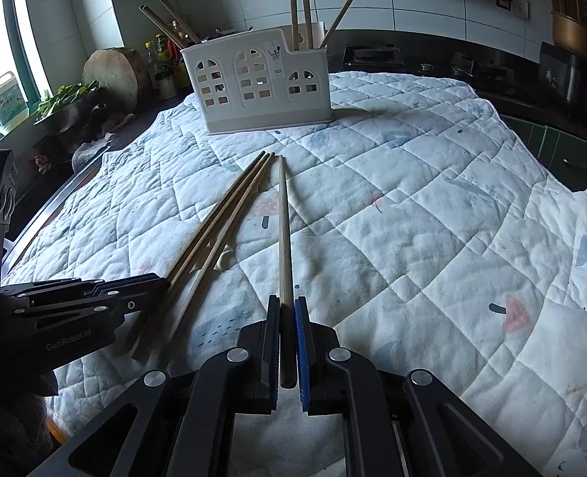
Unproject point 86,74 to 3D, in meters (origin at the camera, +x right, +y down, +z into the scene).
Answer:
(-0.777, -0.627, 0.627)

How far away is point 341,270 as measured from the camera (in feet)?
0.562

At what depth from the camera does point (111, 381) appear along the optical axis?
12.7 cm

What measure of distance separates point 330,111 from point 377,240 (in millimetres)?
235

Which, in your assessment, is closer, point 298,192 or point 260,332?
point 260,332

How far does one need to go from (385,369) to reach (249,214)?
0.521 ft

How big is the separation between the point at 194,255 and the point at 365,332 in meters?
0.135

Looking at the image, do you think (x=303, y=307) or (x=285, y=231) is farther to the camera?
(x=285, y=231)

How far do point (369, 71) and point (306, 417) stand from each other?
897mm

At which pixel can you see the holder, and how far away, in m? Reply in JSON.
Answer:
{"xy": [258, 86], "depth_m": 0.307}

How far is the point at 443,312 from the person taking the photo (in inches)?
5.43

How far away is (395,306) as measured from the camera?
0.485 feet

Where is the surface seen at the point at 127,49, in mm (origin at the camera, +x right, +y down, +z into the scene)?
(-528, -612, 570)

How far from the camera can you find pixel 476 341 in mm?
120

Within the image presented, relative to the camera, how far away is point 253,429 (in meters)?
0.105

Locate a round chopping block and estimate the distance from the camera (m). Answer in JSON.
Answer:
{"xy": [114, 73], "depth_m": 0.611}

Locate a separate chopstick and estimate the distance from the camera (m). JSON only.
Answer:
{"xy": [282, 237], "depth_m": 0.173}

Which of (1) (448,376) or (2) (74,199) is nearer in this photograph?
(1) (448,376)

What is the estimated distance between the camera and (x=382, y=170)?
24.5 centimetres

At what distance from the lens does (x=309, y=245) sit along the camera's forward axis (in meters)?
0.191
